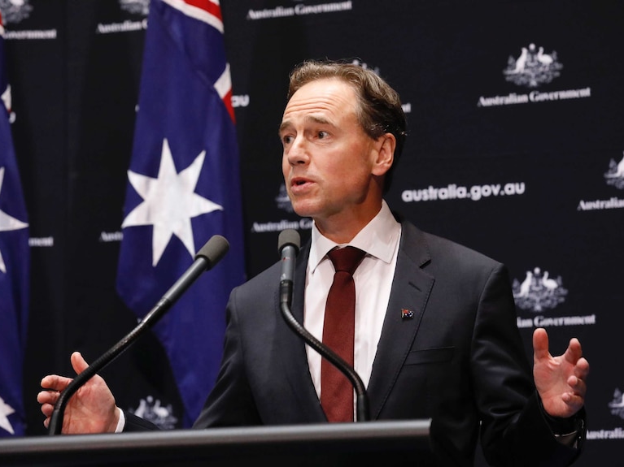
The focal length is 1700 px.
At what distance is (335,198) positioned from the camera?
4930mm

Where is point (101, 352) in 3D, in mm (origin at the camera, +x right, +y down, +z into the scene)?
(-1042, 587, 8385)

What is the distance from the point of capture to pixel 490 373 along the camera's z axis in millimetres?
4393

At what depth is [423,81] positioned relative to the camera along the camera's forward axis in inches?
312

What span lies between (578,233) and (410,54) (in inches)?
48.7

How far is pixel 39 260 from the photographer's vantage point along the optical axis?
8.62 m

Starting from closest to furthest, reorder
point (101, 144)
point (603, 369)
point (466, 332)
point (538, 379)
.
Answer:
point (538, 379) < point (466, 332) < point (603, 369) < point (101, 144)

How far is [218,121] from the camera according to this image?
756 cm

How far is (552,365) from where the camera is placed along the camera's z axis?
3798mm

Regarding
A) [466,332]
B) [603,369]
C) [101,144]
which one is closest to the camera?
[466,332]

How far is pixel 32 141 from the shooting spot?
28.8ft

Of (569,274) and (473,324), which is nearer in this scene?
(473,324)

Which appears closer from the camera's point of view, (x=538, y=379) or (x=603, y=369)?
(x=538, y=379)

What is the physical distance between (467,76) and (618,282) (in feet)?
4.03

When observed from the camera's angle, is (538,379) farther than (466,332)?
No

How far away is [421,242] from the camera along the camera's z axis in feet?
16.3

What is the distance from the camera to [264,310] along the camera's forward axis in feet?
16.2

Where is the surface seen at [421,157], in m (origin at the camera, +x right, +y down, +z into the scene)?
(0.51, -0.35, 7.83)

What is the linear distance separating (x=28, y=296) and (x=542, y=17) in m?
2.74

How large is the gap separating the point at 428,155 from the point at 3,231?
6.47 ft

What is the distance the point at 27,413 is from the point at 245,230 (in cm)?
150

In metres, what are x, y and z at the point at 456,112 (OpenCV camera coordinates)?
(0.66, -0.56, 7.79)

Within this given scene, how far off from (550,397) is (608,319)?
3.49m
